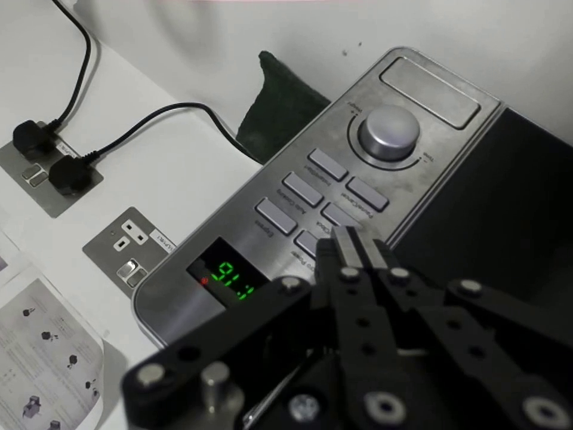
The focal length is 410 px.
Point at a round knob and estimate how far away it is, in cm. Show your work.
Position in the image: (390, 132)
Endpoints: (363, 120), (415, 146)
Apparent span = √((415 - 363)² + (146 - 120)²) = 58 px
Physical span ≈ 3.1 cm
Depth = focal length × physical span / apparent span = 410 × 3.1 / 58 = 21.9 cm
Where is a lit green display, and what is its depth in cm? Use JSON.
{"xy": [228, 272], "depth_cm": 19.9}
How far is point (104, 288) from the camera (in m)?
0.51
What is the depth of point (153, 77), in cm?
62.4
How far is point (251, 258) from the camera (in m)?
0.20
